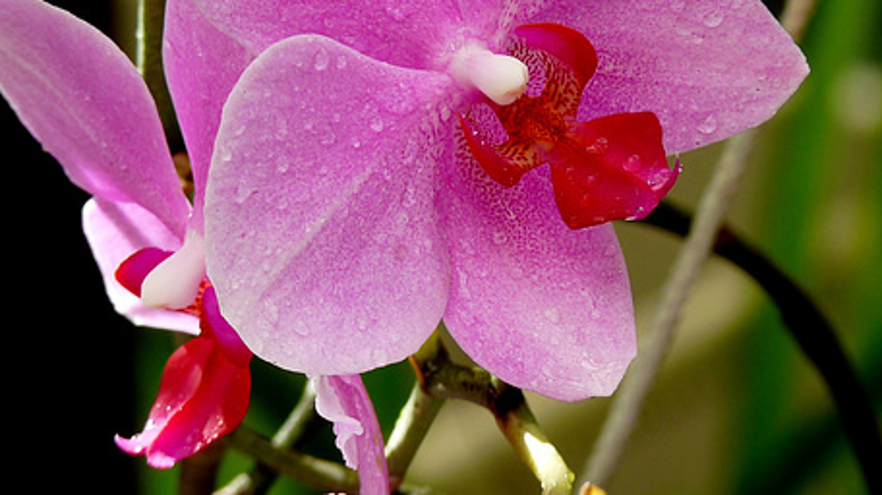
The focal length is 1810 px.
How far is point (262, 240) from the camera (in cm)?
20.8
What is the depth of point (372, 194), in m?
0.222
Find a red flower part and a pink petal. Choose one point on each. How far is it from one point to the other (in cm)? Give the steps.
Red flower part: pixel (569, 144), depth ≈ 22.5 cm
Pink petal: pixel (329, 207), depth ≈ 21.6 cm
Difference across the image ≈ 3.0 cm
Depth difference = 22.5 - 21.6 = 0.9 cm
Total distance = √(difference across the image² + depth difference²) = √(3.0² + 0.9²) = 3.1 cm
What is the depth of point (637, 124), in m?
0.224
